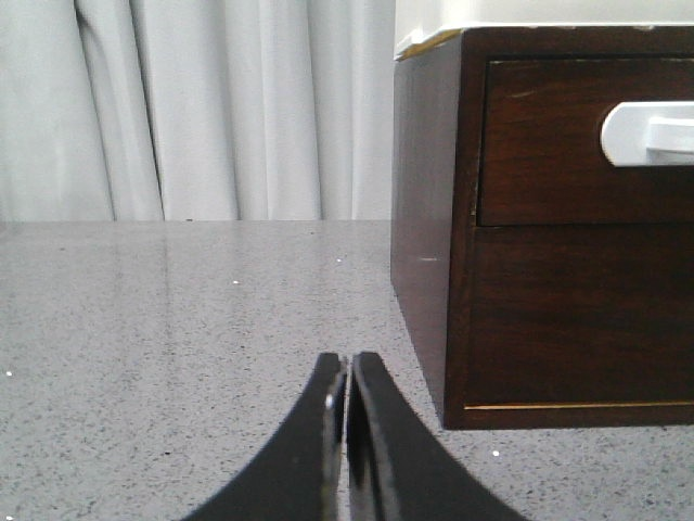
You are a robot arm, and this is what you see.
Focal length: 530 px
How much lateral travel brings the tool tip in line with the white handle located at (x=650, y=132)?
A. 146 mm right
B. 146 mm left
A

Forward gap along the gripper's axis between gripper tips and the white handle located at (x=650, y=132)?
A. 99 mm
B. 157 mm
B

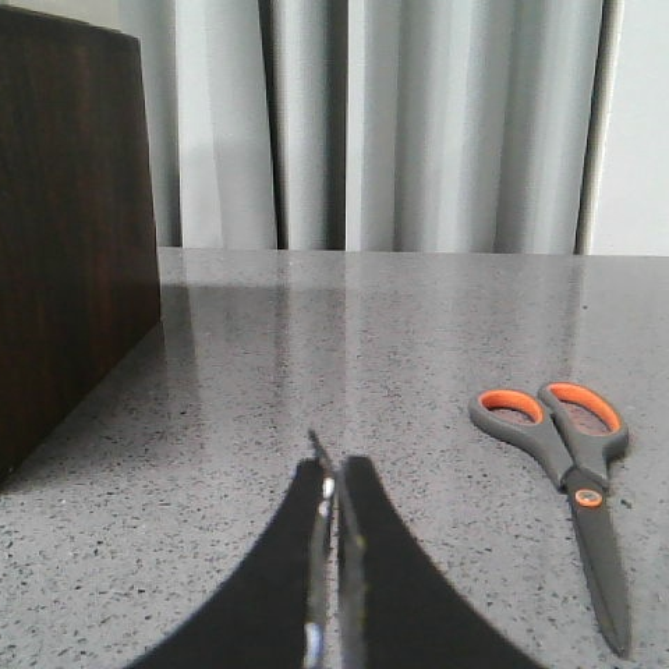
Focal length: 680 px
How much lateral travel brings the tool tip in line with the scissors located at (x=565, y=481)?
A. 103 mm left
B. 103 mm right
B

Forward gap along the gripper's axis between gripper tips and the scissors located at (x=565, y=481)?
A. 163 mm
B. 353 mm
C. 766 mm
A

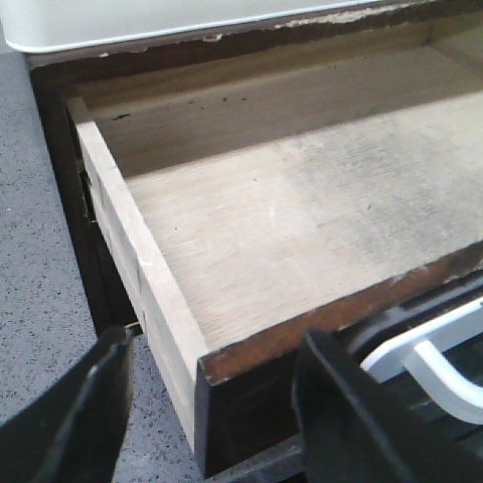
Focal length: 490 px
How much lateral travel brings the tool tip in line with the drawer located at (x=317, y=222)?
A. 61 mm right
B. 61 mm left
A

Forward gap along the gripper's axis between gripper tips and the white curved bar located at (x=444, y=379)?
19 mm

